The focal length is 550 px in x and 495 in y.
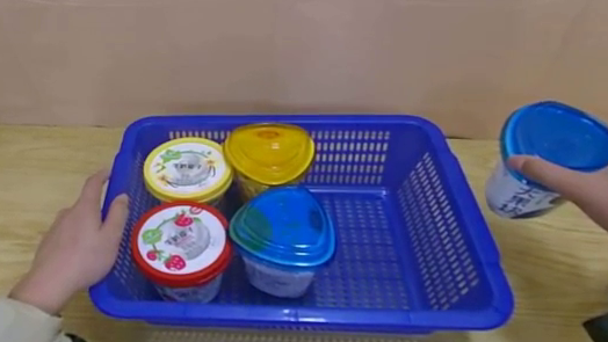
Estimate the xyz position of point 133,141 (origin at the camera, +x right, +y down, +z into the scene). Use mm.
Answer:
(-187, -34, 590)

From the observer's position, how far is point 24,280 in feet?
1.40

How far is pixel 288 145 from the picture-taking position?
1.930 ft

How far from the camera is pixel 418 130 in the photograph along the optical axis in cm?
65.0

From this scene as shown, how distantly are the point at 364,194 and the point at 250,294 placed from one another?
199mm

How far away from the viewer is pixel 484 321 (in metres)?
0.49

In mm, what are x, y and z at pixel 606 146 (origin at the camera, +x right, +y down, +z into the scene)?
(251, -26, 540)

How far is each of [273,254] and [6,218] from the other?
34.9 cm

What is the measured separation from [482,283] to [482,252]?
0.03 metres

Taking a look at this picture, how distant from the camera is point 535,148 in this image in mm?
508

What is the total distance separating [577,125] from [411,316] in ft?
0.75

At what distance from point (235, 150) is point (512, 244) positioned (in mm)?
322

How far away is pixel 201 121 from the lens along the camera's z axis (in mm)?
639

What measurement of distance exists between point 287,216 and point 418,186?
0.597 ft

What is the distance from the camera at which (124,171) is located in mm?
565

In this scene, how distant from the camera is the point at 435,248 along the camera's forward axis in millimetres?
601

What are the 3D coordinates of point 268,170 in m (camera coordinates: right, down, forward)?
(-0.037, -0.001, 0.569)

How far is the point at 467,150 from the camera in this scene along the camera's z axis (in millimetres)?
812
